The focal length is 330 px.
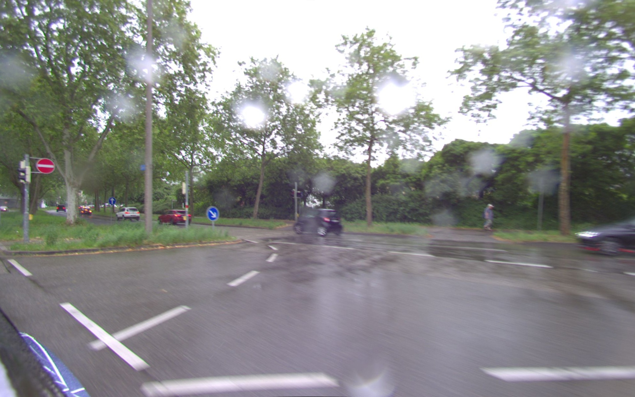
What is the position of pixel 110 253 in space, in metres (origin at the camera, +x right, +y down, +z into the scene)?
(-6.71, 1.80, 10.96)

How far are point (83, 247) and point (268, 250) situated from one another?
6.21 m

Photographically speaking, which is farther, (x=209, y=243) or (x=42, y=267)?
(x=209, y=243)

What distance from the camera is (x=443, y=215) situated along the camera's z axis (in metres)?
23.8

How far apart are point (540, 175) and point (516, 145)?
279 centimetres

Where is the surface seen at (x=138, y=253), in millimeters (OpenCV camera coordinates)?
(-6261, 1945, 11832)

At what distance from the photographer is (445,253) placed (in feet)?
77.5

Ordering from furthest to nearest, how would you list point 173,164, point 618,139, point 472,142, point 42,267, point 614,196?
point 173,164
point 472,142
point 614,196
point 618,139
point 42,267

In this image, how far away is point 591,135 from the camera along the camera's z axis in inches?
624

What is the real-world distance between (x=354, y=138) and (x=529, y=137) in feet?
35.0

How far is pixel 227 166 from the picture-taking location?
3323cm

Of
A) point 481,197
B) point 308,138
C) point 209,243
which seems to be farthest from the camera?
point 308,138

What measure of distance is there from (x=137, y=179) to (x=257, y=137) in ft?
122

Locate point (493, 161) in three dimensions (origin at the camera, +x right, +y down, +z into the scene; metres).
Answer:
(12.73, -2.48, 23.21)

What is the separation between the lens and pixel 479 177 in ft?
75.5

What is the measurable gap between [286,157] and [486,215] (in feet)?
58.3

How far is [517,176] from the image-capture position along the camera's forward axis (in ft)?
66.4

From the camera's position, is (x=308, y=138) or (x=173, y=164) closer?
(x=308, y=138)

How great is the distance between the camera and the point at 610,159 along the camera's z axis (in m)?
17.3

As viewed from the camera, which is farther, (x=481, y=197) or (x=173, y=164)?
(x=173, y=164)

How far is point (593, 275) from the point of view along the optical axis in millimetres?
17592

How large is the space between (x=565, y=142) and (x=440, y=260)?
11391 mm

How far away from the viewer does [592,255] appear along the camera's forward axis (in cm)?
1445
